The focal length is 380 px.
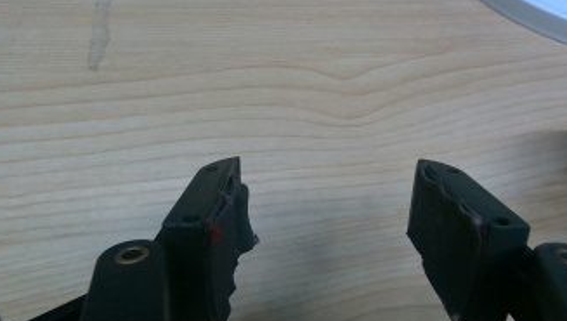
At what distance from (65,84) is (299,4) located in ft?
0.431

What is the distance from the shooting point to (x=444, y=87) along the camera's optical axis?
0.618 feet

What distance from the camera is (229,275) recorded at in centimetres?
8.7

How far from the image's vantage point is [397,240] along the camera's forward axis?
14.2 cm

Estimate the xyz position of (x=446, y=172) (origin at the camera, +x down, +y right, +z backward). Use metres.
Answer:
(0.003, 0.041, -0.094)

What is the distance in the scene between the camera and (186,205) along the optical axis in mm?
81

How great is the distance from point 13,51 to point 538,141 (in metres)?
0.258

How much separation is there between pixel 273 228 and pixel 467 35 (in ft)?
0.526

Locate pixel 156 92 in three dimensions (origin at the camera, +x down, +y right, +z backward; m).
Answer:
(-0.032, -0.059, -0.180)

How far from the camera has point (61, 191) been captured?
0.149 m

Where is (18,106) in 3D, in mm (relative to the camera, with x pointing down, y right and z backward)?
(-24, -119, -173)

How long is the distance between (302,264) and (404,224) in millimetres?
44

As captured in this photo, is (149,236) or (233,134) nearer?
(149,236)

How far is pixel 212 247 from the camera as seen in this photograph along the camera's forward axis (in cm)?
7.5

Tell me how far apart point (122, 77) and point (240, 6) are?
79mm

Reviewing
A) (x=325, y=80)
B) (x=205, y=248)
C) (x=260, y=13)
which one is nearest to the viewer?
(x=205, y=248)

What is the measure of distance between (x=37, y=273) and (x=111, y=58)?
0.356 ft

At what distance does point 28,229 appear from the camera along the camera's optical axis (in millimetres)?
140

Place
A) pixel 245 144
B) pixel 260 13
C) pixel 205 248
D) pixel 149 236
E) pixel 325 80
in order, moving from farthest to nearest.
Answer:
pixel 260 13, pixel 325 80, pixel 245 144, pixel 149 236, pixel 205 248

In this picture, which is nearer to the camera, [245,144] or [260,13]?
[245,144]

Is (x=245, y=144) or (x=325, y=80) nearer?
(x=245, y=144)

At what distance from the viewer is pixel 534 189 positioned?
15.6 cm

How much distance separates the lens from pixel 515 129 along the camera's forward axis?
0.573ft
